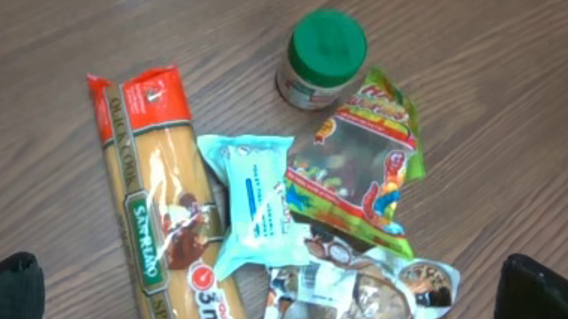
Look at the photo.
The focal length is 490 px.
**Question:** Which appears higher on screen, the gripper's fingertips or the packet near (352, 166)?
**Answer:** The packet near (352, 166)

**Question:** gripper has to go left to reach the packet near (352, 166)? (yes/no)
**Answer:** No

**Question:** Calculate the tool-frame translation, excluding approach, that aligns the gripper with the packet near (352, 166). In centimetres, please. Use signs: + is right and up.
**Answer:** 8, -16

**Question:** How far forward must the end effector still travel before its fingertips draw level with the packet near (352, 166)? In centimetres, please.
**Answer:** 28

